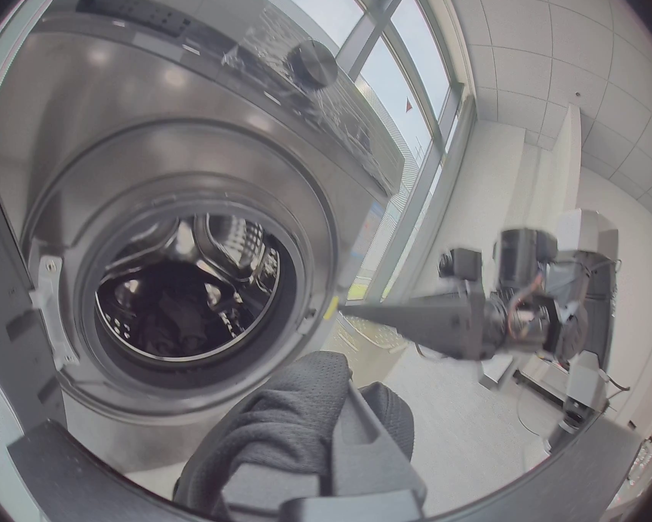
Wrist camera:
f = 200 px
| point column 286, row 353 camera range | 37 cm |
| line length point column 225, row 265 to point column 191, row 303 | 17 cm |
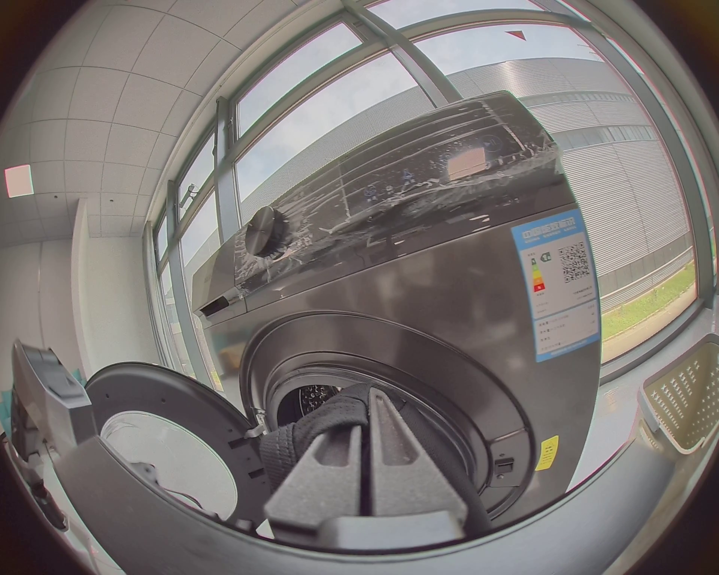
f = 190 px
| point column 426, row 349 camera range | 16 cm |
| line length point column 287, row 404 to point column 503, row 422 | 29 cm |
